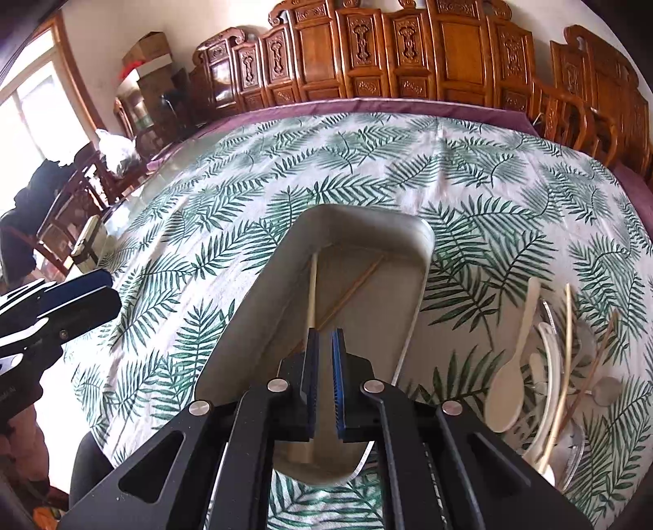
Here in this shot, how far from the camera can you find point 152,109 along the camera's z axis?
3.776ft

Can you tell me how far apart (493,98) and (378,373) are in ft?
3.968

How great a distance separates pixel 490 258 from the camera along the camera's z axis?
0.217m

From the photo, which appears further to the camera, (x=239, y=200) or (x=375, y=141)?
(x=375, y=141)

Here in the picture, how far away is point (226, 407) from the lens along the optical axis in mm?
72

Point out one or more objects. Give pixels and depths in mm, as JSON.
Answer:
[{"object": "white rectangular tray", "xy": [425, 245], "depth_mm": 200}]

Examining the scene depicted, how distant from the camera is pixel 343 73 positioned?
930mm

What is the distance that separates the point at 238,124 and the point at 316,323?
4.301 ft

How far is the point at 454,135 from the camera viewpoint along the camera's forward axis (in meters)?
0.382

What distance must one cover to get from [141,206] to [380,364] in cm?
66.4

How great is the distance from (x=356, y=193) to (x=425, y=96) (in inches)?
38.30

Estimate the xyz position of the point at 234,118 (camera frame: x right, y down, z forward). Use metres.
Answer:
(-0.559, -0.966, 1.251)

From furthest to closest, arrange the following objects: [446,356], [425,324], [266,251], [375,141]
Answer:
[375,141] > [266,251] > [425,324] > [446,356]

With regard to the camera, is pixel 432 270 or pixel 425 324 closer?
pixel 425 324

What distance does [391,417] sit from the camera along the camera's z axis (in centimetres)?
6.4

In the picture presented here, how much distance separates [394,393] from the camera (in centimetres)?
7.5

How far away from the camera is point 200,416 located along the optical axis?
61mm

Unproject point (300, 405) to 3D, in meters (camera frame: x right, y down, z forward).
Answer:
(-0.008, 0.042, 0.073)
